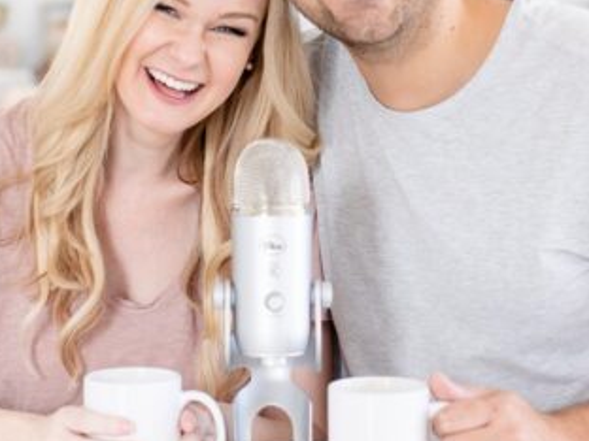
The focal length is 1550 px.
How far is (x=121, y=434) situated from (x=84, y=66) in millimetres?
520

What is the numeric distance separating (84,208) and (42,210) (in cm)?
4

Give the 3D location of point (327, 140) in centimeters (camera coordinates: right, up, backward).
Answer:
(4, 9, -172)

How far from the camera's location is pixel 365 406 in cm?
121

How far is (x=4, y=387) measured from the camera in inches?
66.3

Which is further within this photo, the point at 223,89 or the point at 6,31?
the point at 6,31

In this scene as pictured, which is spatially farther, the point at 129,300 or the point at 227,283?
the point at 129,300

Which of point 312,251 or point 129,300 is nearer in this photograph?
point 312,251

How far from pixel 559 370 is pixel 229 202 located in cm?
40

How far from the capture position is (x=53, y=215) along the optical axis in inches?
64.2

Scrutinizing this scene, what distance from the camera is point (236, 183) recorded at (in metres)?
1.25

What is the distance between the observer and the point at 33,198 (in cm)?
163

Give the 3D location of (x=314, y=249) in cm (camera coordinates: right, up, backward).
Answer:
(2, -3, -152)

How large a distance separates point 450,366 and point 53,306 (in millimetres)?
427

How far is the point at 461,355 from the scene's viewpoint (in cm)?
165

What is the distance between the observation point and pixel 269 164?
1244mm

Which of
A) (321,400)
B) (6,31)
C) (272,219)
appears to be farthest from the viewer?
(6,31)

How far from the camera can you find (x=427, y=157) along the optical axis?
1624 mm

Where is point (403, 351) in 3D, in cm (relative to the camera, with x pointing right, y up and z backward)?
(12, -14, -167)

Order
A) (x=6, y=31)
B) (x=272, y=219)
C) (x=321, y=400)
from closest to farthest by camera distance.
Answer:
(x=272, y=219) < (x=321, y=400) < (x=6, y=31)

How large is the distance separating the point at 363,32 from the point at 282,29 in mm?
96

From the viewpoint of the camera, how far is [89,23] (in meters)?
1.62

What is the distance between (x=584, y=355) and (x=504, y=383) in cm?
9
